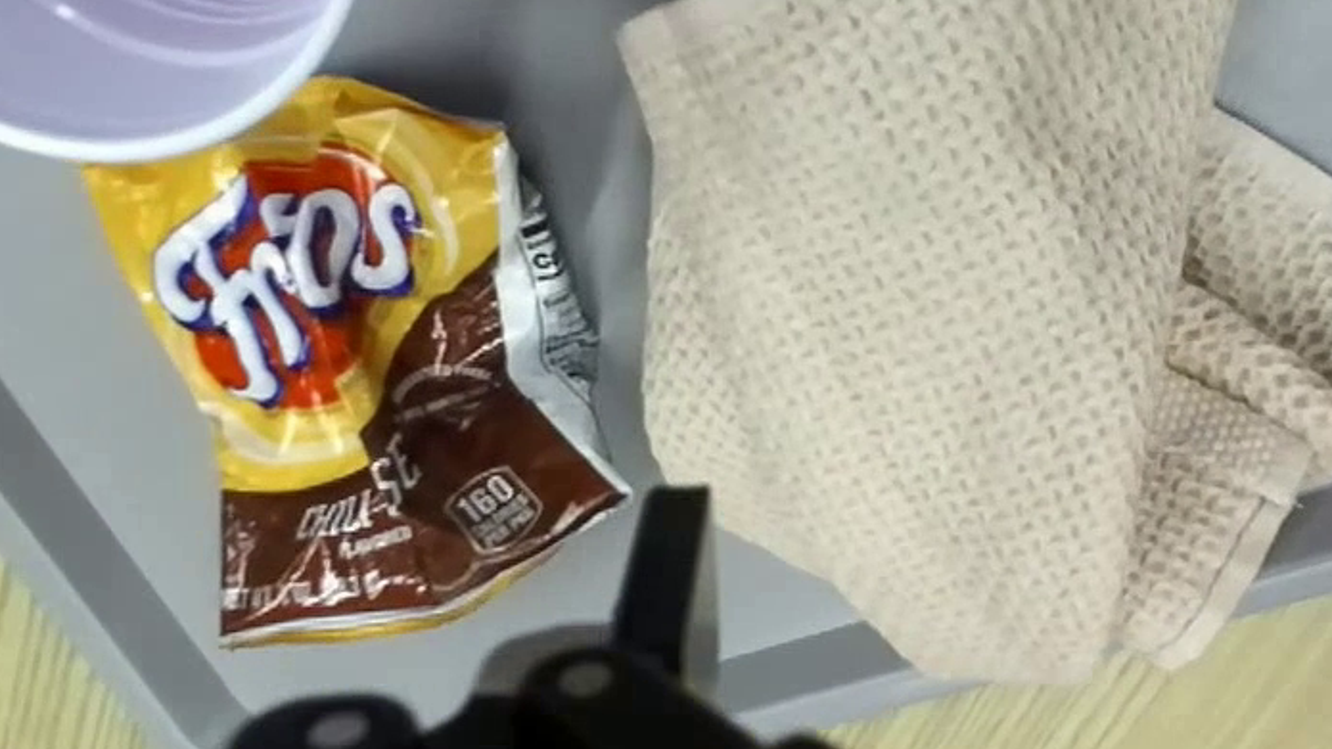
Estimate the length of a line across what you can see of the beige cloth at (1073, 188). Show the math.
Actual span ≈ 14.6 cm
Opposite edges: (655, 218), (1316, 171)
Apparent span = √((1316 − 655)² + (218 − 171)²) = 663 px
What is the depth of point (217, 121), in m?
0.20
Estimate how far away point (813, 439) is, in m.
0.27
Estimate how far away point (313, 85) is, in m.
0.31
